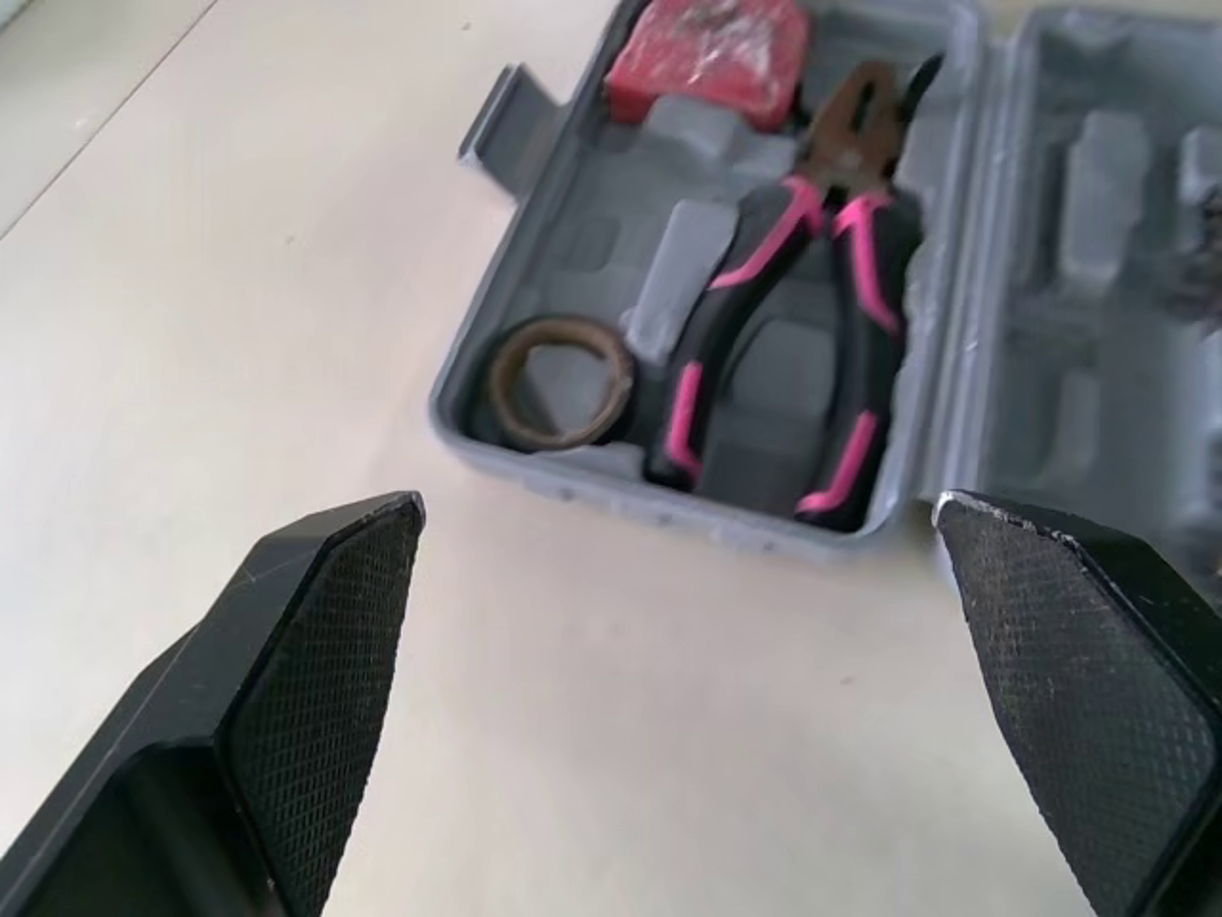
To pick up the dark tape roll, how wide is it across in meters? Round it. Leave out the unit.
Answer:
0.04
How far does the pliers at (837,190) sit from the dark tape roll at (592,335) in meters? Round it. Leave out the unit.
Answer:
0.09
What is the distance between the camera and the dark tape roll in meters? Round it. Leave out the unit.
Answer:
0.21
